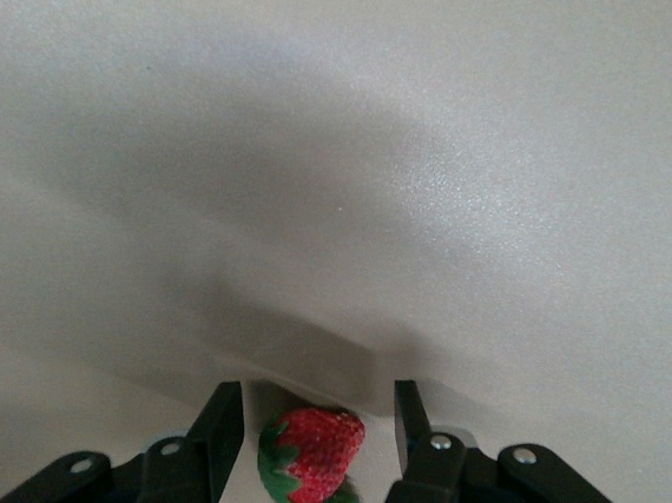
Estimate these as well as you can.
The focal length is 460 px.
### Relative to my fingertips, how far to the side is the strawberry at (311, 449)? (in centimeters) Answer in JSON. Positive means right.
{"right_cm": -0.2}

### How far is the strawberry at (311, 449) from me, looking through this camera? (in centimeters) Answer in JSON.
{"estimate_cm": 15.1}

